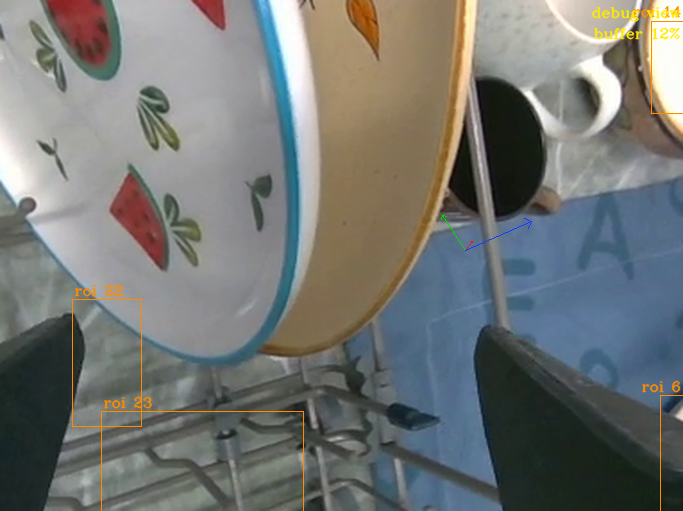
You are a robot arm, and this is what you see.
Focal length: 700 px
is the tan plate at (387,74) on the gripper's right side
Yes
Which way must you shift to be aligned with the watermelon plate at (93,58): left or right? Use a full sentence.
The side of the gripper that the watermelon plate at (93,58) is on is the left.
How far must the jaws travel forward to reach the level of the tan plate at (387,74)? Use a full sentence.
The gripper's remaining advance to be level with the tan plate at (387,74) is 5.9 cm.
